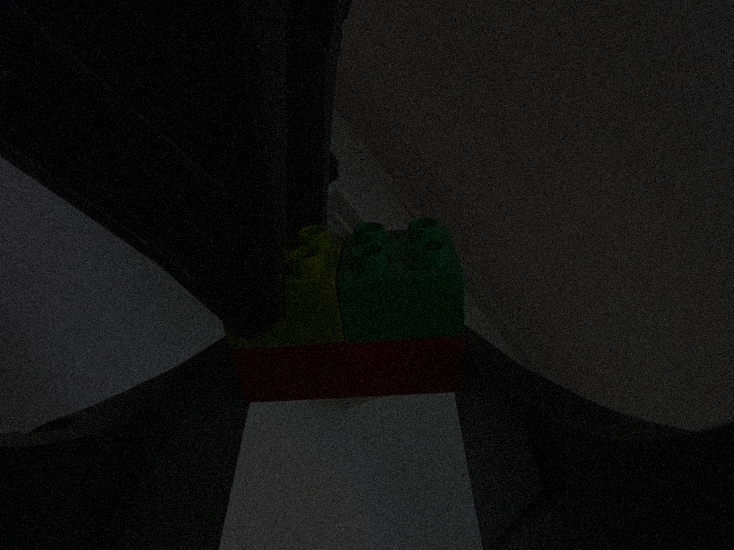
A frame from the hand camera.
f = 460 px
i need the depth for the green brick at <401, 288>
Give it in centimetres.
11.4
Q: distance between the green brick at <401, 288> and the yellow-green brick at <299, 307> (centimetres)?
2.7
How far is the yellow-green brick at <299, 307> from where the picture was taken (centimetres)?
11.7
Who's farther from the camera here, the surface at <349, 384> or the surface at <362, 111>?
surface at <362, 111>
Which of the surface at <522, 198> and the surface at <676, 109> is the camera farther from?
surface at <522, 198>
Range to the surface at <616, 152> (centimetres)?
41.9
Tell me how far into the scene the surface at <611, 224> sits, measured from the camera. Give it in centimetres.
45.3
